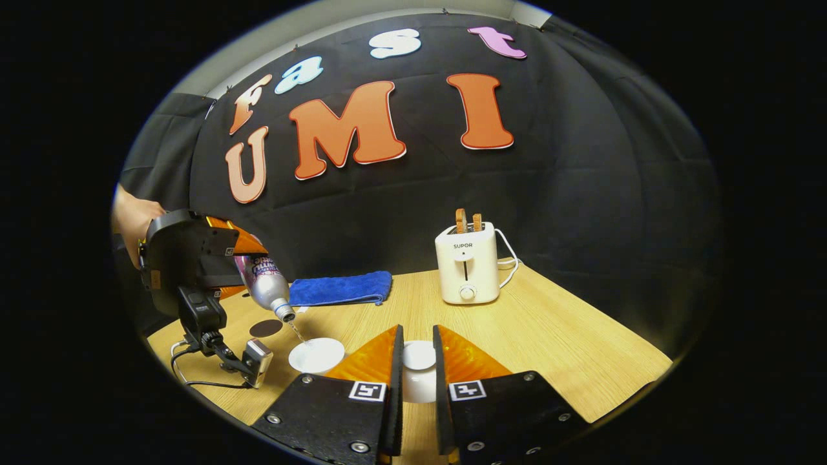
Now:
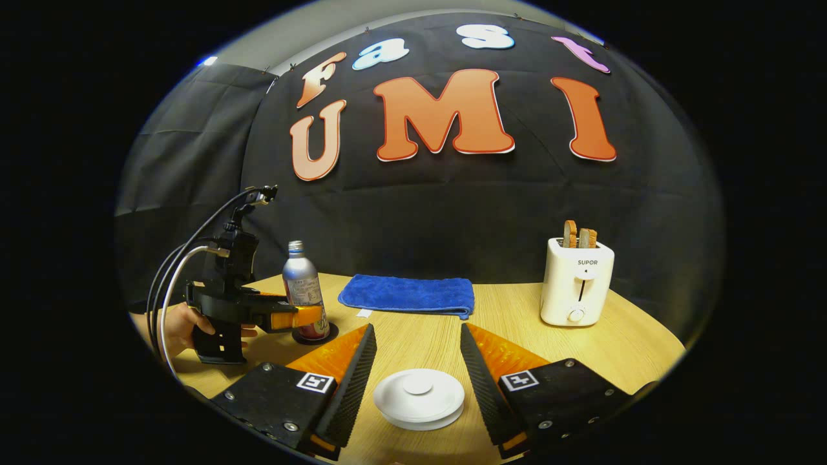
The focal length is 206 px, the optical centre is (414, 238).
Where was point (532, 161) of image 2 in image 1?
[427, 160]
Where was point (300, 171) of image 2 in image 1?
[237, 195]
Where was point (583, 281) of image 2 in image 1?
[463, 263]
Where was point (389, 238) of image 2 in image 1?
[316, 245]
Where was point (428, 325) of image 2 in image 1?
[348, 312]
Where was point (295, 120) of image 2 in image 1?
[229, 147]
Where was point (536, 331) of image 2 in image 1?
[438, 311]
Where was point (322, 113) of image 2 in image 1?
[249, 140]
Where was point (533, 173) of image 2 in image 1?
[427, 171]
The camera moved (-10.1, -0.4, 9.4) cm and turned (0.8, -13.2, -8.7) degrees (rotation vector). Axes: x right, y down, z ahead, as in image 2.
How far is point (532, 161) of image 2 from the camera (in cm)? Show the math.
In image 1: (427, 160)
Lens distortion: too large to triangulate
Estimated depth ≈ 40.3 cm
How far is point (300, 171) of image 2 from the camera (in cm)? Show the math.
In image 1: (237, 195)
Lens distortion: too large to triangulate
Estimated depth ≈ 61.8 cm
